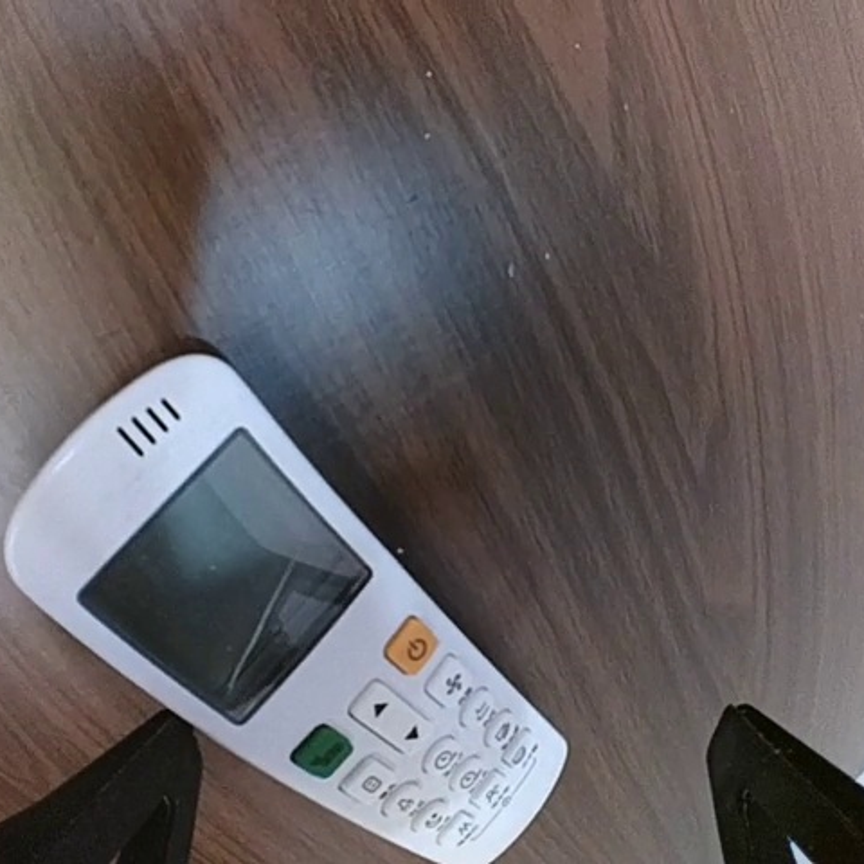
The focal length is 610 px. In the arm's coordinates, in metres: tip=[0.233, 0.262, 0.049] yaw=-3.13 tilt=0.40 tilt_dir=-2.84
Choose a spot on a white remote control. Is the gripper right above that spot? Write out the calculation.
White remote control: pixel (179, 535)
Spot straight below the gripper: (413, 679)
Offset right in the image ≈ -0.037 m
Offset up in the image ≈ 0.038 m
Image right, in the arm's axes = (cos(yaw), sin(yaw)) = (cos(-3.13), sin(-3.13)) = (-1.000, -0.012)
Image up, in the arm's axes = (-sin(yaw), cos(yaw)) = (0.012, -1.000)
Move = offset right * image right + offset up * image up = -0.037 * (-1.000, -0.012) + 0.038 * (0.012, -1.000) = (0.037, -0.038) m
New position = tip + move = (0.233, 0.262) + (0.037, -0.038) = (0.270, 0.224) m
Length of the move = sqrt(0.037^2 + (-0.038)^2) = 0.053 m
Lined up (within 0.02 m)? 0.053 >= 0.02, so no
